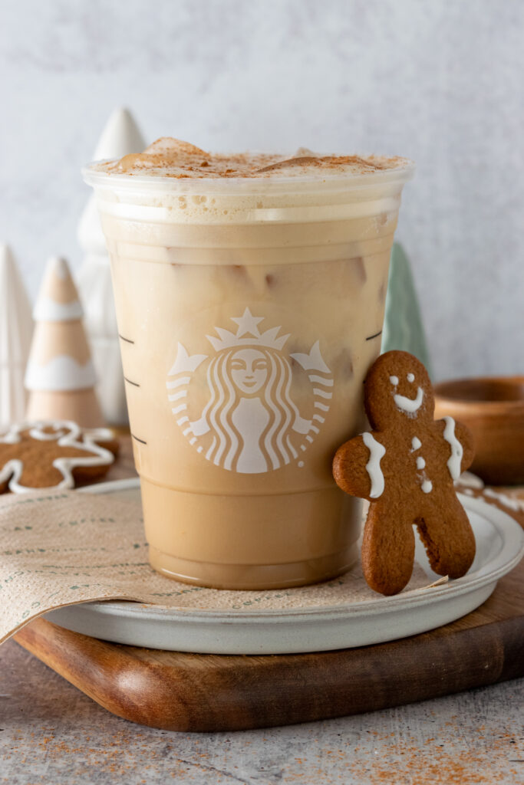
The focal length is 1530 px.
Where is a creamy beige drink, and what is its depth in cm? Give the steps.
Position in the image: (248, 349)
Opposite edges: (245, 155), (245, 588)
Apparent size = 588 - 155 = 433 px
Physical size ≈ 11.6 cm
Depth = focal length · physical size / apparent size = 1530 · 11.6 / 433 = 41.0 cm
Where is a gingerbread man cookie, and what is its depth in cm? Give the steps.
Position in the image: (406, 476)
Opposite edges: (394, 351), (401, 589)
Apparent size = √((401 - 394)² + (589 - 351)²) = 238 px
Physical size ≈ 6.5 cm
Depth = focal length · physical size / apparent size = 1530 · 6.5 / 238 = 41.8 cm
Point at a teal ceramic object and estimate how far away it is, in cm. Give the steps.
Position in the image: (403, 310)
Opposite edges: (394, 242), (430, 374)
Apparent size = √((430 - 394)² + (374 - 242)²) = 137 px
Physical size ≈ 5.7 cm
Depth = focal length · physical size / apparent size = 1530 · 5.7 / 137 = 63.7 cm
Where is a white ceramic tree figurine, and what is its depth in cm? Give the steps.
Position in the image: (100, 276)
Opposite edges: (105, 418), (117, 109)
Apparent size = √((117 - 105)² + (418 - 109)²) = 309 px
Physical size ≈ 13.5 cm
Depth = focal length · physical size / apparent size = 1530 · 13.5 / 309 = 66.8 cm
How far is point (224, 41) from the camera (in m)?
0.70
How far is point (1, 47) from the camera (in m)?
0.72
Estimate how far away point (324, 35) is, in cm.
68.8
